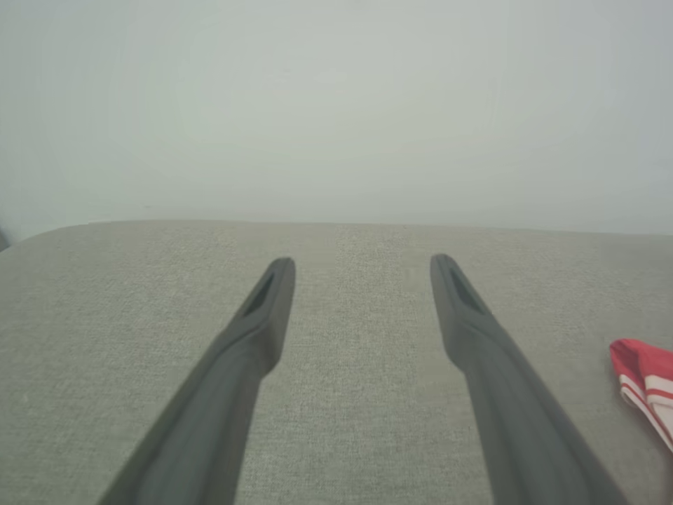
Q1. Which is nearest the camera out of the point at (384, 383) and the point at (136, 86)?
A1. the point at (384, 383)

Q2. What depth would a depth sensor at the camera report for the point at (12, 207)?
A2. around 651 mm

Q3. Depth-wise, how much farther is the point at (167, 268) than the point at (326, 319)?
A3. around 70 mm

Q4. How far into the scene is the point at (97, 413), counting from the camera?
A4. around 218 mm

Q5. How far is the point at (12, 207) away from the point at (136, 86)?
A5. around 348 mm

Q6. Would the point at (146, 373) be more than 400 mm from the camera in this shot? Yes or no?
A6. no

